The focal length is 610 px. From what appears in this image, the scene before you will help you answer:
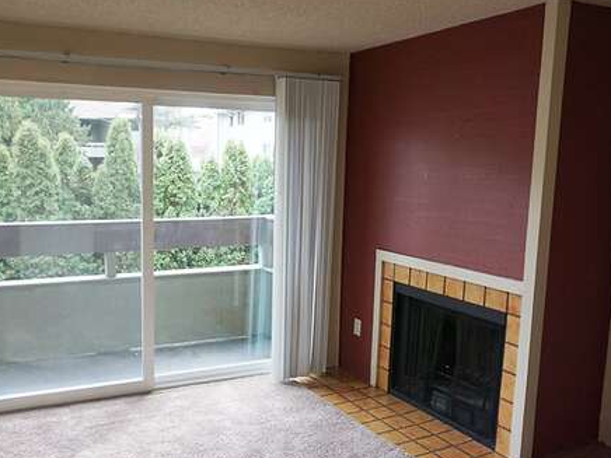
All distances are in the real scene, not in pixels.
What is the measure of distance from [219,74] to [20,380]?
87.0 inches

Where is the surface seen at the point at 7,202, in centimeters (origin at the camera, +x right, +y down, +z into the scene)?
(-168, -15, 332)

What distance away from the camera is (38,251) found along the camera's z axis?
3428 mm

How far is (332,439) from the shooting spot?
330 cm

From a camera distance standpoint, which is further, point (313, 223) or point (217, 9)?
point (313, 223)

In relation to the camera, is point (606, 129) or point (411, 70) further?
point (411, 70)

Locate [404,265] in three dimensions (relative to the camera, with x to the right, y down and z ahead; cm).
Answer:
(60, 23, 383)

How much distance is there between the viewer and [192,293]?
3988mm

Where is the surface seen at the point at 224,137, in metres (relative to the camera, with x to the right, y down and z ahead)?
(-0.53, -0.59, 3.98)

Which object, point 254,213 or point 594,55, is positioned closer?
point 594,55

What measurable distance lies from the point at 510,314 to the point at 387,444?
0.94 meters

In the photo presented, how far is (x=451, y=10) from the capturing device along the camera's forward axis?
307 cm

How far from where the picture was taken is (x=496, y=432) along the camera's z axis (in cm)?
329

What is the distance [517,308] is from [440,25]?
5.08ft

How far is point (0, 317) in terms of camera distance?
339 centimetres

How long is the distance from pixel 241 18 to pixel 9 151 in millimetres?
1476

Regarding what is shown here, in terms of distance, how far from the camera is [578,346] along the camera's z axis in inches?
127

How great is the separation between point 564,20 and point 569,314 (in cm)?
139

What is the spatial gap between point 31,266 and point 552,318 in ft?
9.25

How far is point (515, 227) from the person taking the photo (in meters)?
3.11

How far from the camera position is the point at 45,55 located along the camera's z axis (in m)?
3.24
